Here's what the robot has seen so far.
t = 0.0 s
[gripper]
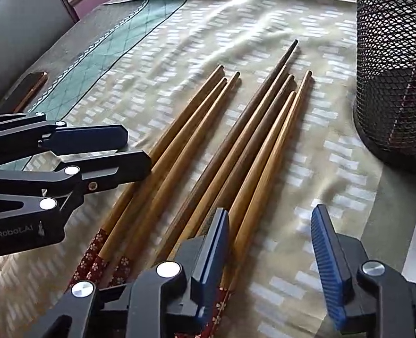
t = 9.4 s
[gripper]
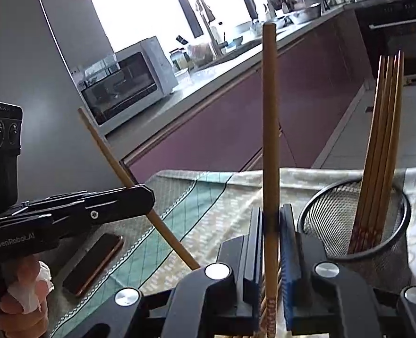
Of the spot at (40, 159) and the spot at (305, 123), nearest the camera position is the spot at (40, 159).
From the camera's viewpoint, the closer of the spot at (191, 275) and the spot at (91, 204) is the spot at (191, 275).
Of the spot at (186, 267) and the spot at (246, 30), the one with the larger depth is the spot at (246, 30).
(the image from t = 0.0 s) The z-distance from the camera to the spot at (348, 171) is 13 centimeters.
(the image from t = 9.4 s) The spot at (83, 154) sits 66 centimeters from the camera.
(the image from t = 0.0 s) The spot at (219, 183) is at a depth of 15 centimeters.
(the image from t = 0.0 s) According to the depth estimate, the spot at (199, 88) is 20 centimeters from the camera.
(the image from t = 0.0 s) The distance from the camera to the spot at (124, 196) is 17 centimeters.
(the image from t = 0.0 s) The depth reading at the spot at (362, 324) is 6 centimeters.
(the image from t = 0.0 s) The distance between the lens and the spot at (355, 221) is 12 centimeters.
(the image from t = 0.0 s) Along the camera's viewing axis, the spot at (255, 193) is 14 centimeters out.
